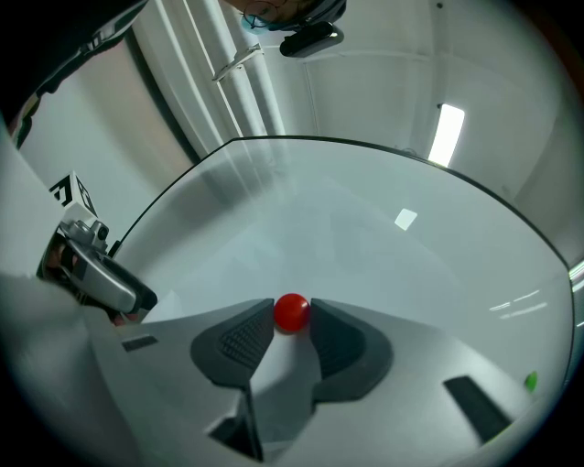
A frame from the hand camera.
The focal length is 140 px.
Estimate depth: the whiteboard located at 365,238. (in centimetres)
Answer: The whiteboard located at 365,238 sits about 12.9 cm away.
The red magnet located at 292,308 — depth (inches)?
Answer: Looks like 4.1 in.
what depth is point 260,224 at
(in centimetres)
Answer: It's about 17.0 cm away.
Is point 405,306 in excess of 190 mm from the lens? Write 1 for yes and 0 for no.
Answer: 0
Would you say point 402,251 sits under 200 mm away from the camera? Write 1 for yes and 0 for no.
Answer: 1
